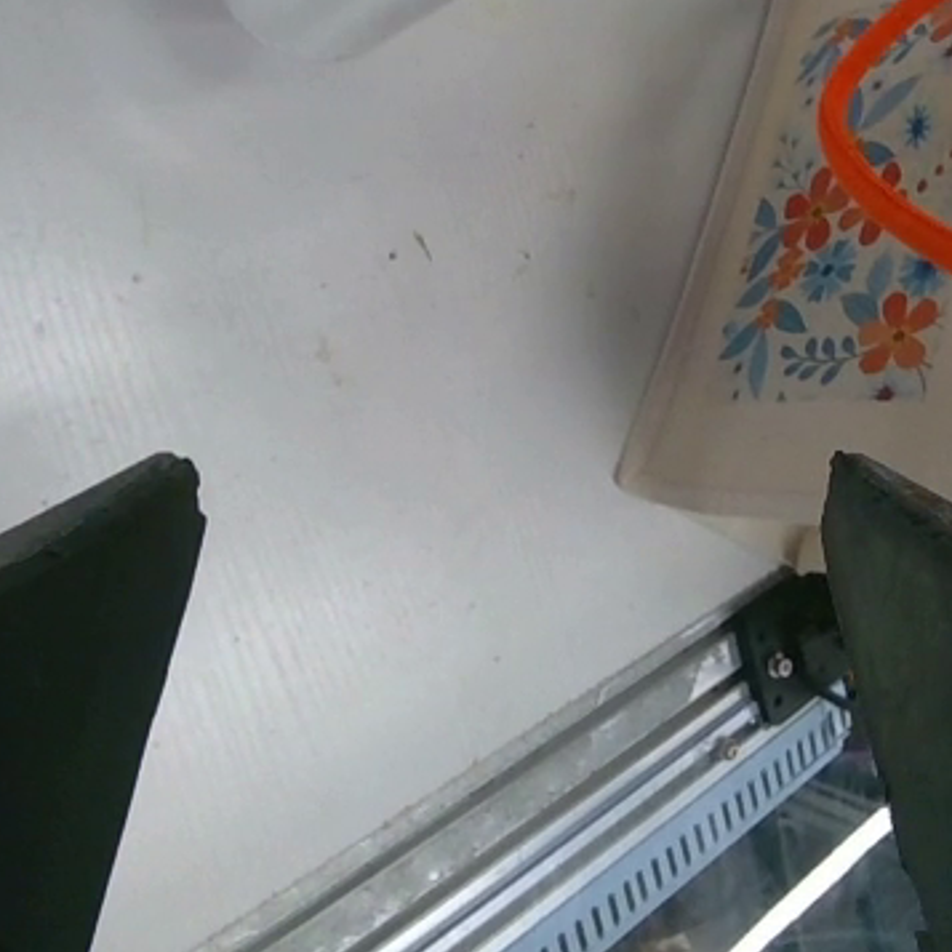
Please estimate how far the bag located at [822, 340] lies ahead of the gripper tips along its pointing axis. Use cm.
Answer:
23.4 centimeters
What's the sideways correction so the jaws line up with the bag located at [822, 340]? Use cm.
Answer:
Right by 14.2 centimeters
